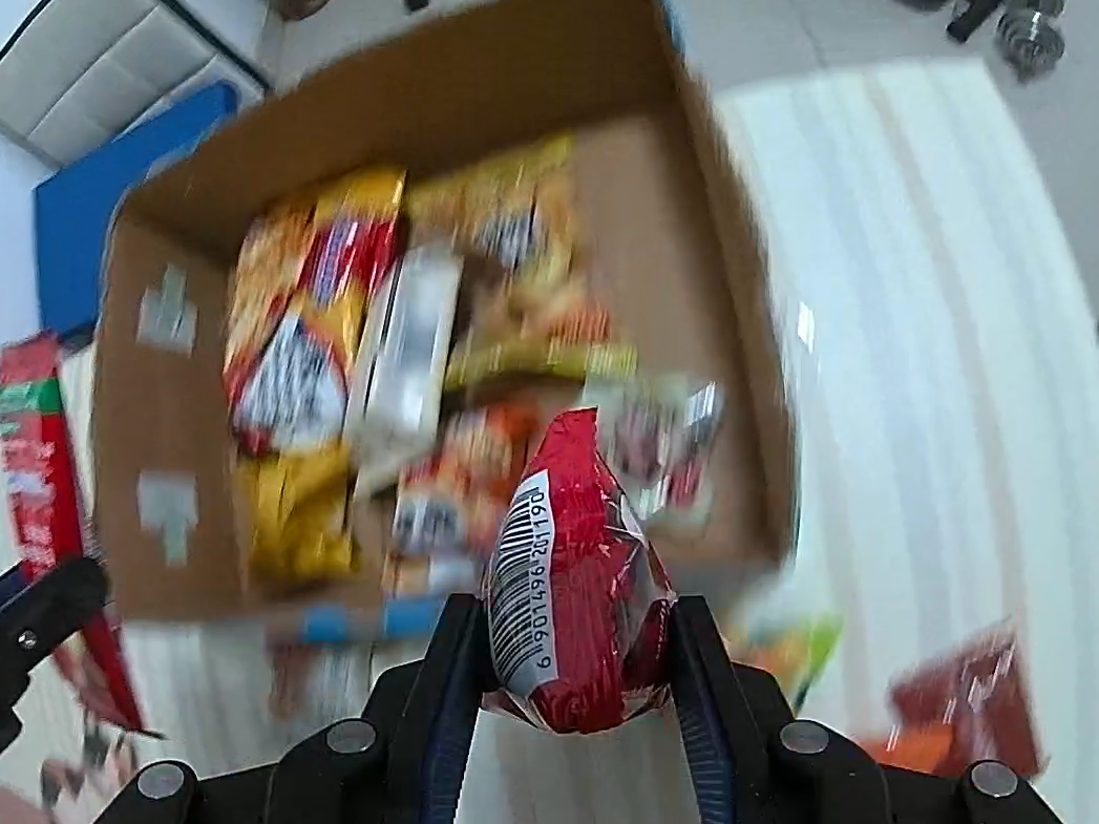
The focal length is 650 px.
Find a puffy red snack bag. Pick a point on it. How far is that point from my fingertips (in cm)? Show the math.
Where the fingertips would meet: at (578, 619), depth: about 12.9 cm
Puffy red snack bag: at (573, 587), depth: about 9.8 cm
Ahead = object depth - fingertip depth = 9.8 - 12.9 = -3.1 cm
Right of the fingertips: about -0.1 cm
Down from the fingertips: about -1.4 cm
Distance = sqrt(ahead^2 + right^2 + down^2) = sqrt((-3.1)^2 + (-0.1)^2 + (-1.4)^2) = 3.4 cm
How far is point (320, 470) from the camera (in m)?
0.311
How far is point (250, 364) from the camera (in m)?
0.328
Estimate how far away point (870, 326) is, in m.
0.280
